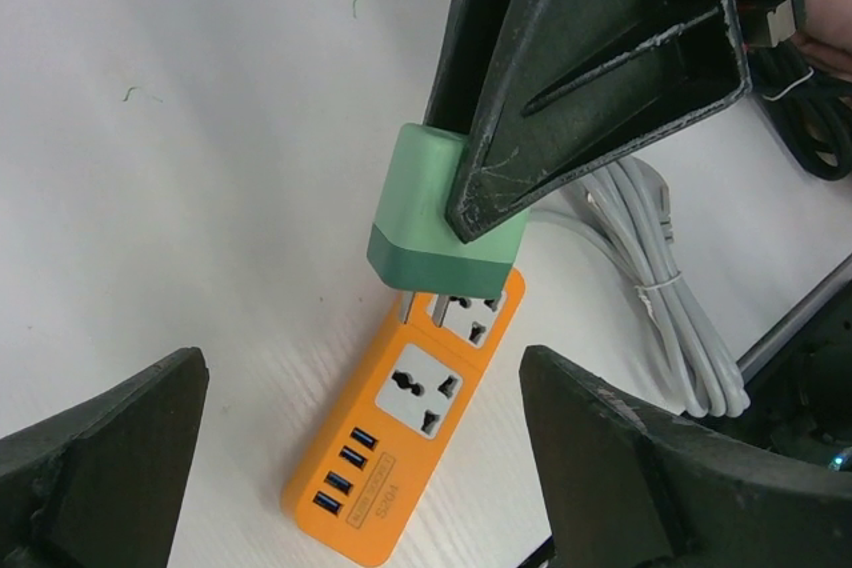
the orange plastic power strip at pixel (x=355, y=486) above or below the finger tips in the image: below
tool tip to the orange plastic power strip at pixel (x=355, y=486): 12.0 cm
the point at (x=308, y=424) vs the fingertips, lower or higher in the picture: lower
